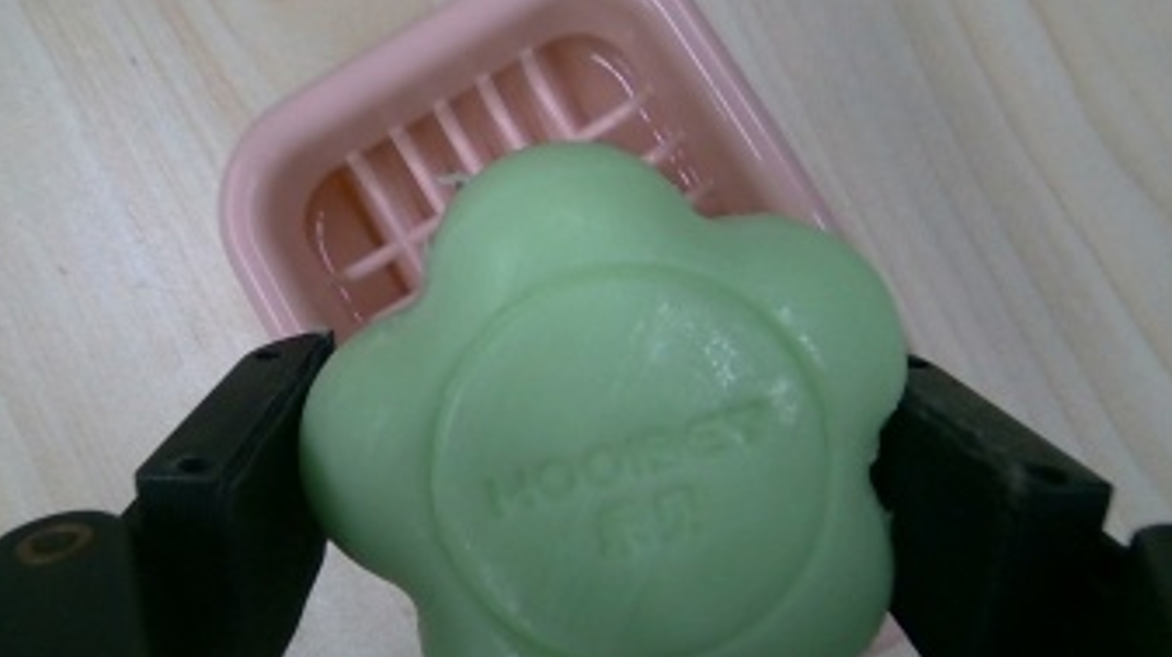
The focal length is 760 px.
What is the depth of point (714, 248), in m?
0.073
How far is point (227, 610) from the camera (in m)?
0.069
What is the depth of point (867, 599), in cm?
7.6
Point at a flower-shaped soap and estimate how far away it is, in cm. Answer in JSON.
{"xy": [589, 439], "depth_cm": 6.9}
